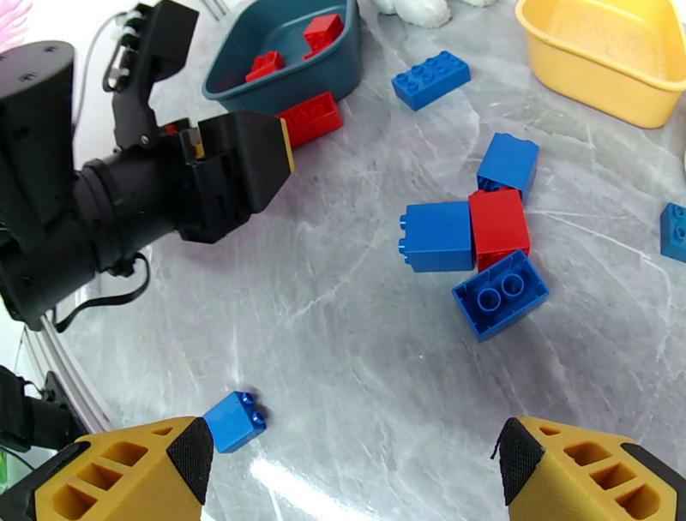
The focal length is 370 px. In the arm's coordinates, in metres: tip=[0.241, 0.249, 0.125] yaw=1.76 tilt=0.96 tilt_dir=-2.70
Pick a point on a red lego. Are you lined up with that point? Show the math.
Red lego: at (498, 221)
Spot straight below the gripper: (425, 429)
Offset right in the image: about 0.055 m
Offset up in the image: about 0.109 m
Image right, in the arm's axes = (cos(yaw), sin(yaw)) = (cos(1.76), sin(1.76)) = (-0.188, 0.982)
Image up, in the arm's axes = (-sin(yaw), cos(yaw)) = (-0.982, -0.188)
Move = offset right * image right + offset up * image up = 0.055 * (-0.188, 0.982) + 0.109 * (-0.982, -0.188) = (-0.117, 0.034) m
Target = tip + move = (0.241, 0.249) + (-0.117, 0.034) = (0.124, 0.283) m
Distance to move = sqrt((-0.117)^2 + 0.034^2) = 0.122 m
Lined up (within 0.02 m)? 0.122 >= 0.02, so no
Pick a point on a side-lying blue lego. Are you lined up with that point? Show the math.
Side-lying blue lego: at (510, 159)
Spot straight below the gripper: (425, 429)
Offset right in the image: about 0.073 m
Offset up in the image: about 0.151 m
Image right, in the arm's axes = (cos(yaw), sin(yaw)) = (cos(1.76), sin(1.76)) = (-0.188, 0.982)
Image up, in the arm's axes = (-sin(yaw), cos(yaw)) = (-0.982, -0.188)
Move = offset right * image right + offset up * image up = 0.073 * (-0.188, 0.982) + 0.151 * (-0.982, -0.188) = (-0.162, 0.043) m
Target = tip + move = (0.241, 0.249) + (-0.162, 0.043) = (0.079, 0.292) m
Distance to move = sqrt((-0.162)^2 + 0.043^2) = 0.168 m
Lined up (within 0.02 m)? 0.168 >= 0.02, so no
